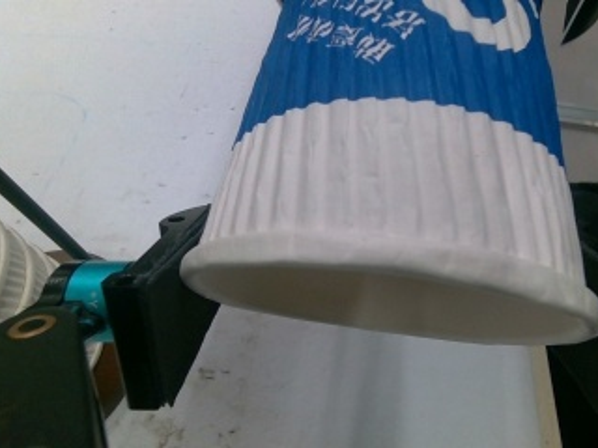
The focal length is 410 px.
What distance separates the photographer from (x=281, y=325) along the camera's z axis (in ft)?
0.713

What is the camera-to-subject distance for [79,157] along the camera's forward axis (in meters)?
0.293

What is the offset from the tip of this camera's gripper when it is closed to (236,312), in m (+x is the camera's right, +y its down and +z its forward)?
(-0.052, 0.041, 0.111)

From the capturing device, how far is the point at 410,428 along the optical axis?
0.610ft

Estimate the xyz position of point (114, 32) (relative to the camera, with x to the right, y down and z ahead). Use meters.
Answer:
(-0.162, -0.170, 0.372)

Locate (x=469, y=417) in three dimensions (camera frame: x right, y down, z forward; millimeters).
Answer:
(81, 92, 186)

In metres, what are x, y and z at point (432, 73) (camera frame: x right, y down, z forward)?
(0.019, -0.022, 0.057)

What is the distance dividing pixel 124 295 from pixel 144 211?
208 millimetres

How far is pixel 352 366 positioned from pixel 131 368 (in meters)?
0.150

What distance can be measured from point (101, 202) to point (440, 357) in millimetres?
225

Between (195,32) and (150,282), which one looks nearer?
(150,282)

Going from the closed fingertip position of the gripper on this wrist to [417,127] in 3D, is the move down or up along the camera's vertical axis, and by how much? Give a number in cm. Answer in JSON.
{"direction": "up", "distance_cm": 2.0}

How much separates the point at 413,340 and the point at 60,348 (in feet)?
0.591

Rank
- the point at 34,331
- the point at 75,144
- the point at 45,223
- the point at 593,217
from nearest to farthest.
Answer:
1. the point at 34,331
2. the point at 45,223
3. the point at 75,144
4. the point at 593,217

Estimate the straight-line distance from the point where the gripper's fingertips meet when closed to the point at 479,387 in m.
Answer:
0.129

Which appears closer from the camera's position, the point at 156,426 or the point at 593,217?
the point at 156,426

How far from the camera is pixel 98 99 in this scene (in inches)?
12.76

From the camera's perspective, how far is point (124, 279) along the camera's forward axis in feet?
0.228

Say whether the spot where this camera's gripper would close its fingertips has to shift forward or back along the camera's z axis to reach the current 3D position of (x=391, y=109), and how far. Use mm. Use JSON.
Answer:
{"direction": "back", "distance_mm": 57}

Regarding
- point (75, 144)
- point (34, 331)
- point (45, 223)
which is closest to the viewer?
point (34, 331)

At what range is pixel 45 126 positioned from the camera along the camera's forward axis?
1.026 ft

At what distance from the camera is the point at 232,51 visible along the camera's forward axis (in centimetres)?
34.5

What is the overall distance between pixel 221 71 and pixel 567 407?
322mm

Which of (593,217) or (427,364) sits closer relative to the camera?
(427,364)

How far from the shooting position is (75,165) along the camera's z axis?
28.9cm

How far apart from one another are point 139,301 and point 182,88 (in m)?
0.289

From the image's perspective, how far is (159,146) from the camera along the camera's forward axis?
293mm
